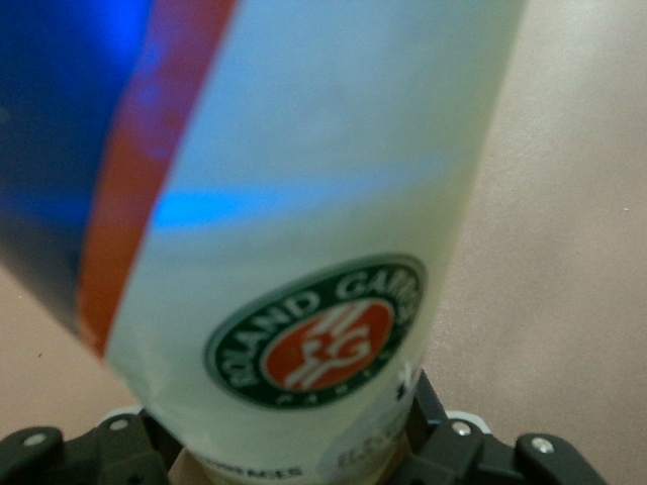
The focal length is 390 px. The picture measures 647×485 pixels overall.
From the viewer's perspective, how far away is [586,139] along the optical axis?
26.3 centimetres

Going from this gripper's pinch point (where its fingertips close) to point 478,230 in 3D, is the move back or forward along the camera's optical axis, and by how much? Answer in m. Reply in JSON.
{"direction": "forward", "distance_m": 0.051}

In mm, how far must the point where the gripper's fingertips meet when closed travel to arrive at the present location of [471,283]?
97

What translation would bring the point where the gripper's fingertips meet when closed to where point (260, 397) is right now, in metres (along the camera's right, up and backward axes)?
(-0.002, 0.034, 0.090)

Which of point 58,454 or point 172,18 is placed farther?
point 58,454

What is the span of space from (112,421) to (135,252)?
0.077 m

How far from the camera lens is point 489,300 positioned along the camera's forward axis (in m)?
0.185

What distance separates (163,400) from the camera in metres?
0.083

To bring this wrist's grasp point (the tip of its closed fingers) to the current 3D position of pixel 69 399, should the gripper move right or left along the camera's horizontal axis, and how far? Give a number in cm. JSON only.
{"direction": "left", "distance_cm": 10.1}

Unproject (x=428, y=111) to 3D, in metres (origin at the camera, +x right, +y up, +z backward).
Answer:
(0.018, 0.024, -0.068)

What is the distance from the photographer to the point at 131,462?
8.7 cm

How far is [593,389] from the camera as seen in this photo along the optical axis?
6.08 inches

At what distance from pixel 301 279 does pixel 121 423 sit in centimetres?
8.3

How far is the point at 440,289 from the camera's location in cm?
18.7

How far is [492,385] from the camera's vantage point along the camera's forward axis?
158mm

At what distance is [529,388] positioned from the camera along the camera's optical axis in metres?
0.156

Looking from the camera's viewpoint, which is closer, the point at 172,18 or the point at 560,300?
the point at 172,18

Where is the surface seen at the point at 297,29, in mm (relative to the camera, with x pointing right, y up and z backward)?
(-4, 27, -48)

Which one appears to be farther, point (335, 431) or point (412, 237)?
point (412, 237)

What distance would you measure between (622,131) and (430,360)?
22.7 cm

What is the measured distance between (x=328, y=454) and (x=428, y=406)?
42 mm

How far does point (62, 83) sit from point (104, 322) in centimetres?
3.9

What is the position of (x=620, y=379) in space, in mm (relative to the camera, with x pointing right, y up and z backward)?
(118, -53, -156)

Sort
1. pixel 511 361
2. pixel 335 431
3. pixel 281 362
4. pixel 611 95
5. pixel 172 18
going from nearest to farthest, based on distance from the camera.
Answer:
pixel 172 18 < pixel 281 362 < pixel 335 431 < pixel 511 361 < pixel 611 95

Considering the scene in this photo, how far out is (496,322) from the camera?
0.177m

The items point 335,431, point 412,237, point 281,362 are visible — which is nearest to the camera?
point 281,362

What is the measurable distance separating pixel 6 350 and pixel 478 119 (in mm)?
315
